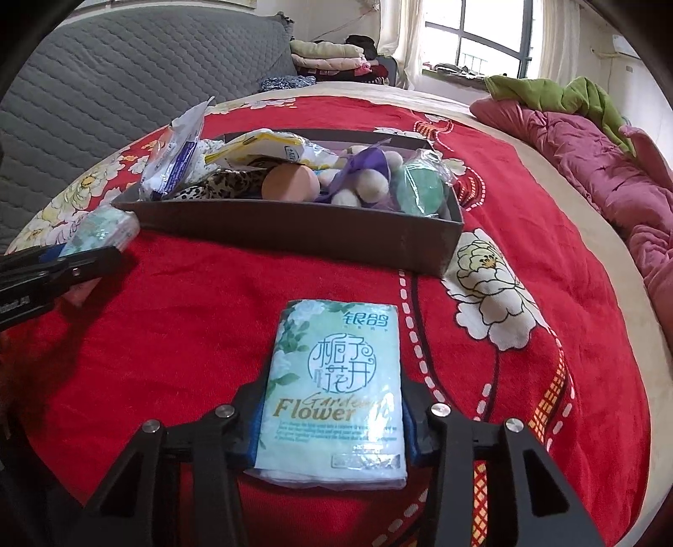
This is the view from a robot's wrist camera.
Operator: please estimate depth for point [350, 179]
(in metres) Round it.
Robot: Close to 0.15 m.
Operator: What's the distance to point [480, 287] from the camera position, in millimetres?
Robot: I'd estimate 135 mm.
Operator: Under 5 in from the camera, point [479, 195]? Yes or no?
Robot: No.
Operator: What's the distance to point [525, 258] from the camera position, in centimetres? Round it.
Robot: 18 cm, roughly.
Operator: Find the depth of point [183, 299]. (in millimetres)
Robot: Looks like 140 mm.
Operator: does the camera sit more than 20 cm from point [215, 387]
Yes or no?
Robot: No.
